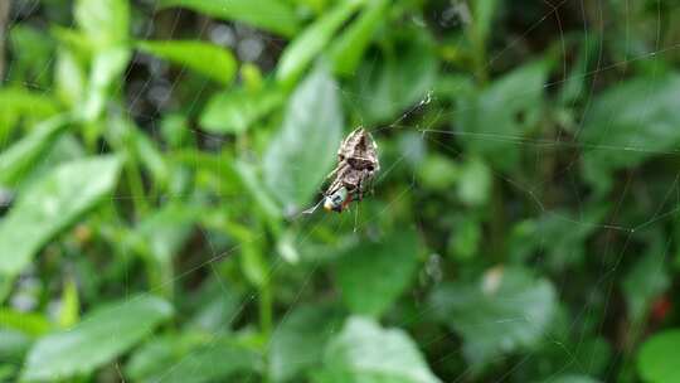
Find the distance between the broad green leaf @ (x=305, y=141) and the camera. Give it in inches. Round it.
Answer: From where the picture was taken, the broad green leaf @ (x=305, y=141) is about 19 in away.
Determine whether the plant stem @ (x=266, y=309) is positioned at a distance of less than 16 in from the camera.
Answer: No.
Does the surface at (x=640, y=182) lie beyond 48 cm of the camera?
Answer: Yes.
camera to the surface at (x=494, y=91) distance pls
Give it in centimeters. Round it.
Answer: In camera coordinates, the surface at (x=494, y=91) has a depth of 56 cm.
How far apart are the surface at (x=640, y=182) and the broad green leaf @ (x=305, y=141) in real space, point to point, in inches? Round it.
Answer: Straight-line distance, the surface at (x=640, y=182) to the broad green leaf @ (x=305, y=141): 8 in.
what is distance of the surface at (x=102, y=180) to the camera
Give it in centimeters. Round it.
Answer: The camera sees the surface at (x=102, y=180) at a depth of 50 cm.
